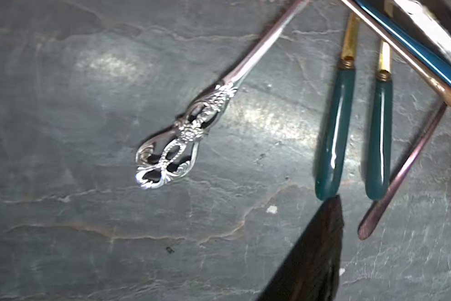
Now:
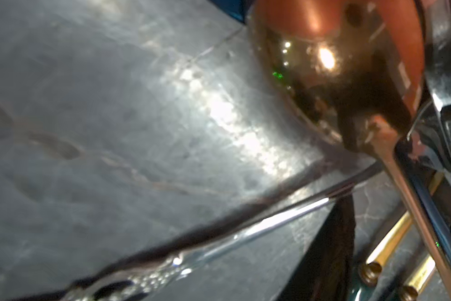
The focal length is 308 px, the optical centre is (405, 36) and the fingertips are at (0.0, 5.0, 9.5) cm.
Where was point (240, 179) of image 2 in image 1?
[236, 24]
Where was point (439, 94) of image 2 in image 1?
out of view
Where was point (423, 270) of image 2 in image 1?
[385, 55]
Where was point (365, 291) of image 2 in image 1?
[348, 73]
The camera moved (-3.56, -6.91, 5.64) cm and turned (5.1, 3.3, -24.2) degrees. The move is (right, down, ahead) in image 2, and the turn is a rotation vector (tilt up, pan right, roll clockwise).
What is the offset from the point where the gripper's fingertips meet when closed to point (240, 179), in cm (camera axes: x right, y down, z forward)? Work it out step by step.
In image 1: (236, 24)
Lens distortion: small
Without the rotation = (236, 24) rotated by (-5.1, -3.3, 24.2) degrees = (229, -23)
Parallax in y = -23 - 179 = -202 px
Pixels from centre = -23 - 36 = -59 px
Depth = (focal length * move down - pixels from centre * move ahead) / parallax = (308 * (-6.91) - (-59) * 5.64) / (-202) = (-2128.28 - (-332.76)) / (-202) = -1795.52 / (-202) = 8.9 cm
Right of the camera: about -4.8 cm
Down from the camera: about 3.9 cm
Offset = (right, down, depth) - fingertips = (-4.8, 3.9, 8.9) - (0.0, 5.0, 9.5) = (-4.8, -1.1, -0.6) cm
Between the fingers? maybe
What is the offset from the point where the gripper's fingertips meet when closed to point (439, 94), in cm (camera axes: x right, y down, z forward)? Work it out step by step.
In image 1: out of view, so can't triangulate
Depth: about 8.6 cm
Right of the camera = (x - centre x) * depth / focal length = (439 - 405) * 8.6 / 308 = 0.9 cm
Down from the camera = (y - centre y) * depth / focal length = (94 - 36) * 8.6 / 308 = 1.6 cm
Offset = (right, down, depth) - fingertips = (0.9, 1.6, 8.6) - (0.0, 5.0, 9.5) = (0.9, -3.4, -0.9) cm
Between the fingers? no
